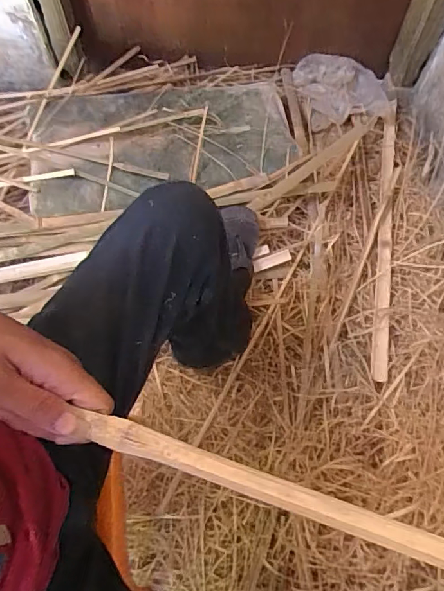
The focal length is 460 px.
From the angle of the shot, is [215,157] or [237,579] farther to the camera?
[215,157]

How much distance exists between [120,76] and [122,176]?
1.239ft

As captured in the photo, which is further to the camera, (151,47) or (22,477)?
(151,47)

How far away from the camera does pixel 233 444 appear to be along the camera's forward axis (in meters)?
0.76

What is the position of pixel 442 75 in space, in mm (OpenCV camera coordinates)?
(514, -514, 1081)

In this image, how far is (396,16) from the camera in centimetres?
116.0

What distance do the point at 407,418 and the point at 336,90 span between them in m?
0.87

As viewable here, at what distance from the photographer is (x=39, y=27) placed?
3.318 ft

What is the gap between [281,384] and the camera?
0.81m

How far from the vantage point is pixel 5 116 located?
1124mm

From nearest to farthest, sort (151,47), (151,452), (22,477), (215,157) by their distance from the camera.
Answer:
(151,452)
(22,477)
(215,157)
(151,47)

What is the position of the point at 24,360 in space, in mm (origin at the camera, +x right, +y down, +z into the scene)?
(-129, 43, 303)

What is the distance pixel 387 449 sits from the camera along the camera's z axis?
0.70 m

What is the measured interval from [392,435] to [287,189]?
51.8 centimetres

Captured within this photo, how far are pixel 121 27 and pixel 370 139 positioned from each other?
69.8 cm

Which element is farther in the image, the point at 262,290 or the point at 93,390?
the point at 262,290

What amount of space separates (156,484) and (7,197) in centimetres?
71.2

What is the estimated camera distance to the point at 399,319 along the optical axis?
0.86 metres

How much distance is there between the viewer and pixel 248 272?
2.851ft

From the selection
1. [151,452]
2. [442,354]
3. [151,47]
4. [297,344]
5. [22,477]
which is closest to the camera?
[151,452]

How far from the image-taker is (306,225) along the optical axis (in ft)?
3.30

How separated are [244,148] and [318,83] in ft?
1.21

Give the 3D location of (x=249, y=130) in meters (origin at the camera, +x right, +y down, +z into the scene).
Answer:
(0.062, -0.376, 1.055)
